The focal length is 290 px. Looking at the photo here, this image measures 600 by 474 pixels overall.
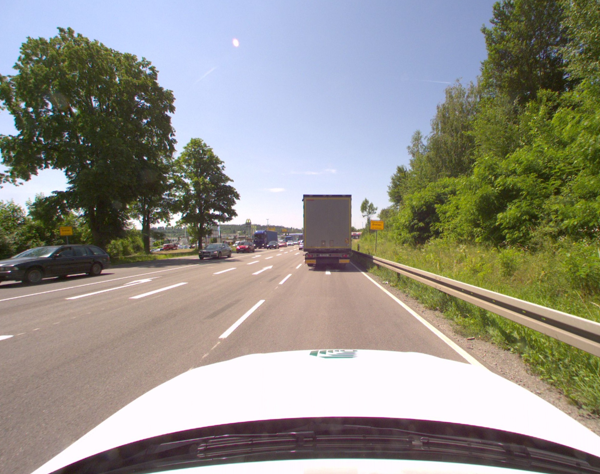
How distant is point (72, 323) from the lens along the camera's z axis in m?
6.07

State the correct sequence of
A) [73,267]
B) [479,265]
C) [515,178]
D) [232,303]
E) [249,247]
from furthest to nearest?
[249,247] > [73,267] > [515,178] > [479,265] > [232,303]

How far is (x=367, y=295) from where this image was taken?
26.7 feet

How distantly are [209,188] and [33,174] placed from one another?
20.6 metres

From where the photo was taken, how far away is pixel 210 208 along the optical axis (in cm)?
5034

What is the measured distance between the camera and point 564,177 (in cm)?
990

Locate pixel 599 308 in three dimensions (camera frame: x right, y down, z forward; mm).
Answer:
(5177, 1227, 4568)

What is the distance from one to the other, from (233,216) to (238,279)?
1767 inches

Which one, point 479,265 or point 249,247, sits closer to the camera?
point 479,265

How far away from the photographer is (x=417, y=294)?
7507mm

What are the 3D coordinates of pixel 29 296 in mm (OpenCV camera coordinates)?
(-7605, 1687, 9226)

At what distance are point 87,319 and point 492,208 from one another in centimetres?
1410

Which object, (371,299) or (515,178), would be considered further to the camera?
(515,178)

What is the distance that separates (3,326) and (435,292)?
839cm

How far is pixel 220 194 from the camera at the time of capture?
158 ft

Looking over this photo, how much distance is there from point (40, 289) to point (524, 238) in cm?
1687

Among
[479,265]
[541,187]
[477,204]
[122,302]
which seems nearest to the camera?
[122,302]

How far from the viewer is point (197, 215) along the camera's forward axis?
4694 cm

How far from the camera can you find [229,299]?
816 centimetres

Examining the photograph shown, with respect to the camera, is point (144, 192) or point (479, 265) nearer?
point (479, 265)

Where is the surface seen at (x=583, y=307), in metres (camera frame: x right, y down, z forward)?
(5.38, 1.33, 5.04)

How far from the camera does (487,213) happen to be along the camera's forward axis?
1192 cm

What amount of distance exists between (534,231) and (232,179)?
4401cm
